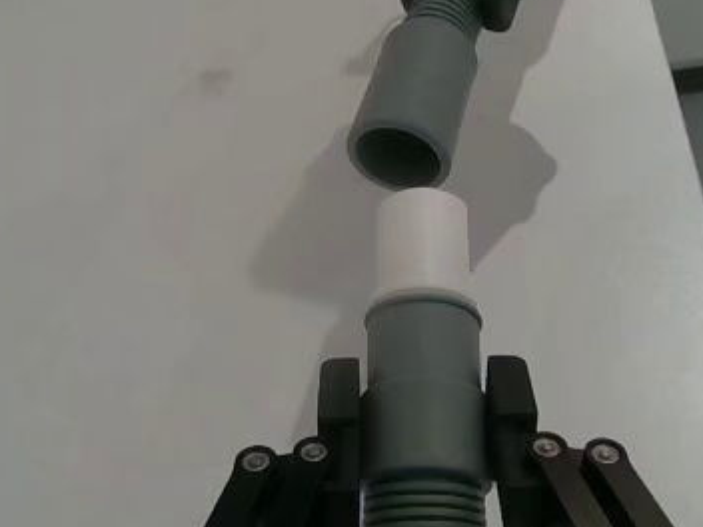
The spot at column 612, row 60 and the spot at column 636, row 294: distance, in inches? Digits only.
5.6

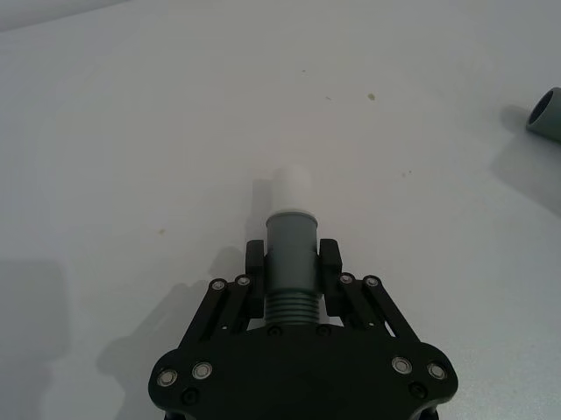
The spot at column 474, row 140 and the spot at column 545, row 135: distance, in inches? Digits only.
2.2

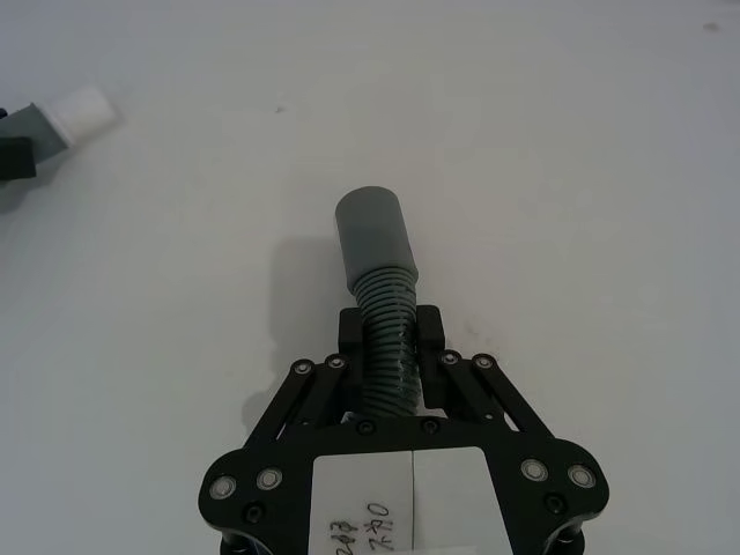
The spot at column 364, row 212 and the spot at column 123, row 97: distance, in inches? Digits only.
6.1

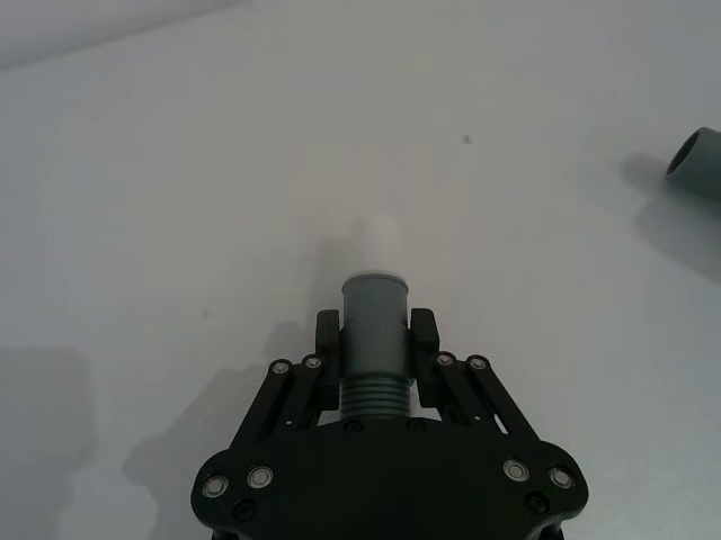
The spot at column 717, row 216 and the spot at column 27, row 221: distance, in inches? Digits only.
11.2

